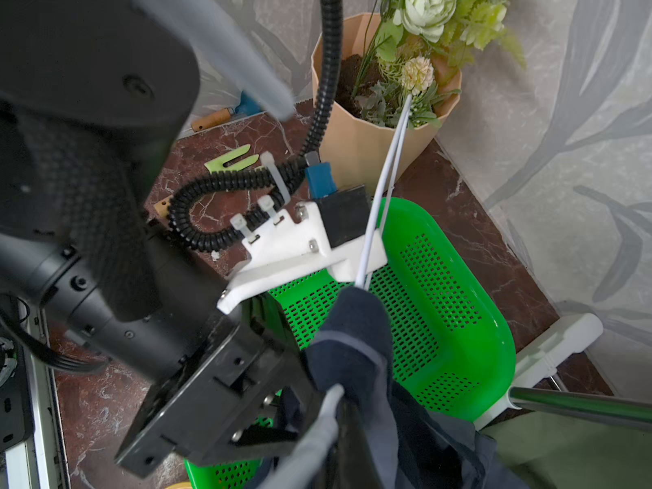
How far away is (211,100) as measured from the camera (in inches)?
21.50

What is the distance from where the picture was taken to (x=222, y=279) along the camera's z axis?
0.15 m

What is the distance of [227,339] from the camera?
0.11 m

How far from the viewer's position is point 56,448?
0.34m

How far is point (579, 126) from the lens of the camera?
14.04 inches

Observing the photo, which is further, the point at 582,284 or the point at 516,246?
the point at 516,246

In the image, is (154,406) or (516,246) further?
(516,246)

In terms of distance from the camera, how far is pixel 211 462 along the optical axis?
12.8 centimetres

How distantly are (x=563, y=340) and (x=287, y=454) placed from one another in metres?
0.43

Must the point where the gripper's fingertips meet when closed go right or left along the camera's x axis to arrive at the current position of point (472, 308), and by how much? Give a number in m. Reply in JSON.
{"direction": "right", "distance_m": 0.191}

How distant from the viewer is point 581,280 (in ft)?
1.39

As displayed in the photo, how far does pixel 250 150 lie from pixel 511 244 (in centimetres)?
50.1

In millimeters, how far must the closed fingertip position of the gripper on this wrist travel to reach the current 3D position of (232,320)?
54

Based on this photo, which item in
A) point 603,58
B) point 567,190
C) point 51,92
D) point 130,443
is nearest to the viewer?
point 51,92

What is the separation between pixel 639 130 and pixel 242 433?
48.3cm

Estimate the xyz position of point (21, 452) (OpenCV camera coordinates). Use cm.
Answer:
(-36.3, 23.1, 33.0)

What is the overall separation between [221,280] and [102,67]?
0.10 meters

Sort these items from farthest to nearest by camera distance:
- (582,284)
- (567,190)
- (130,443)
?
(582,284)
(567,190)
(130,443)

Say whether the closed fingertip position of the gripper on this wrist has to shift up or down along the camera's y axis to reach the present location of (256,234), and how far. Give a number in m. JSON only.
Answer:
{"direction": "up", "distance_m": 0.056}

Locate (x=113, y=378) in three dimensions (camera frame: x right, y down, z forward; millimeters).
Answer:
(-281, 165, 365)

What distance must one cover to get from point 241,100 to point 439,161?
1.370ft

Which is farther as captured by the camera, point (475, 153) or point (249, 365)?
point (475, 153)

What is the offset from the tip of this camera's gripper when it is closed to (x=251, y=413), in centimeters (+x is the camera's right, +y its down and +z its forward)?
(-3.7, 2.3, 3.4)

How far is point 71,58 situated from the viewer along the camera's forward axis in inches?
2.42

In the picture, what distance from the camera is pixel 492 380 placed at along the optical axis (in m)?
0.31

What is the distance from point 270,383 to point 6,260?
110 mm

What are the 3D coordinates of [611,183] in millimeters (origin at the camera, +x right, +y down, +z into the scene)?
(368, -73, 349)
